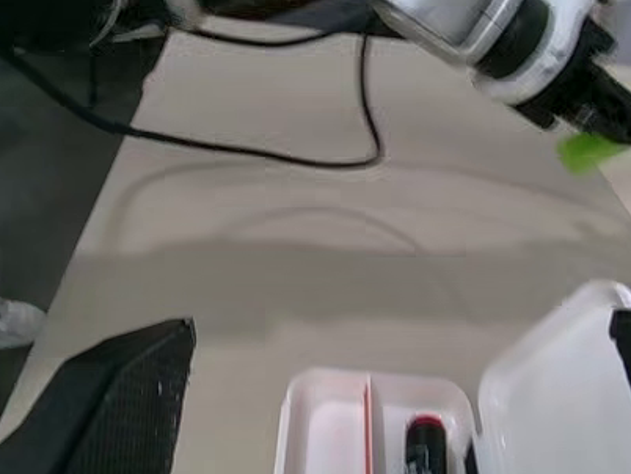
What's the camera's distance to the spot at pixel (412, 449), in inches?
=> 11.0 inches.
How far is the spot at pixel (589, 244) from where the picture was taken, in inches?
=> 17.8 inches.
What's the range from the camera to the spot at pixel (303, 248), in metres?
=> 0.411 metres.
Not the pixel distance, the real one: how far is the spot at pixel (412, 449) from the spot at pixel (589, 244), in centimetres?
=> 25.4 centimetres.
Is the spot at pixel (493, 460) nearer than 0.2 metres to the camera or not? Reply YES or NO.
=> NO.
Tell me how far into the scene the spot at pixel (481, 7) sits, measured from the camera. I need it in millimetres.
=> 279 millimetres.
